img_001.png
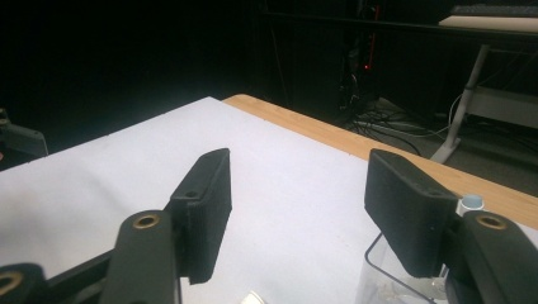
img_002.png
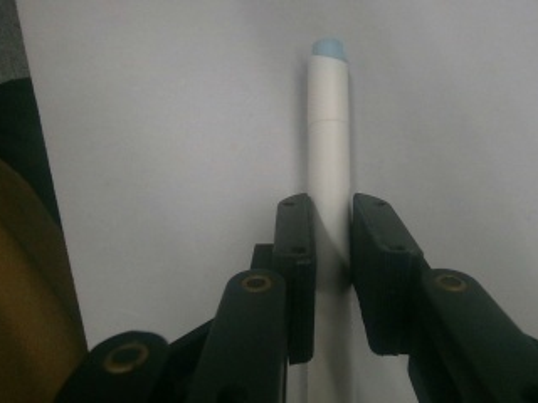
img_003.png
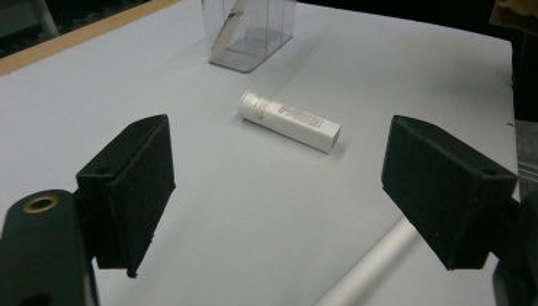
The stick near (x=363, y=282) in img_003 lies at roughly 7.0 inches from the camera.
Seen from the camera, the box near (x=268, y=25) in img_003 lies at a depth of 14.2 inches.
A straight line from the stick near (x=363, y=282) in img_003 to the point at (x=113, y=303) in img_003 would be 5.5 inches long.
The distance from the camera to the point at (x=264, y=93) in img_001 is 61.5 inches.
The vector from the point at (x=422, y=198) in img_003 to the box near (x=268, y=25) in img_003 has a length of 12.4 inches.
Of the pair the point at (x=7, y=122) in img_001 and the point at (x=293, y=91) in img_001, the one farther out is the point at (x=293, y=91) in img_001.
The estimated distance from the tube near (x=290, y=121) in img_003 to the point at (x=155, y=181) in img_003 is 7.3 inches.
